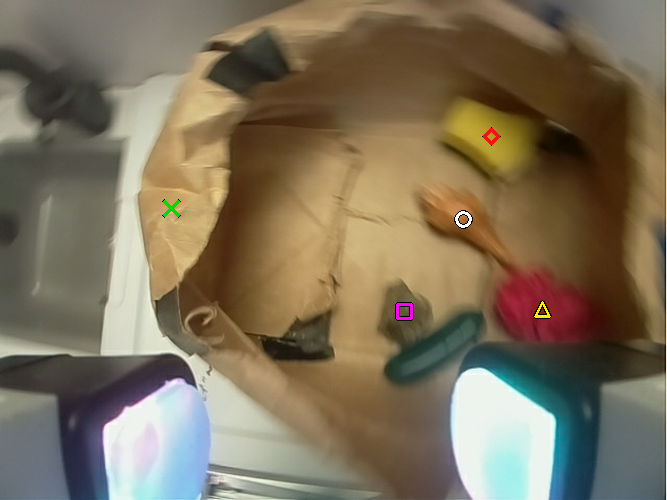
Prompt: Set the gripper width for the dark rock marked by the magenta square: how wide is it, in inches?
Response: 1.5 in

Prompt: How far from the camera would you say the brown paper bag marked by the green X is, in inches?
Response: 5.8 in

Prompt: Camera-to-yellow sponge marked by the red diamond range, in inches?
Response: 8.8 in

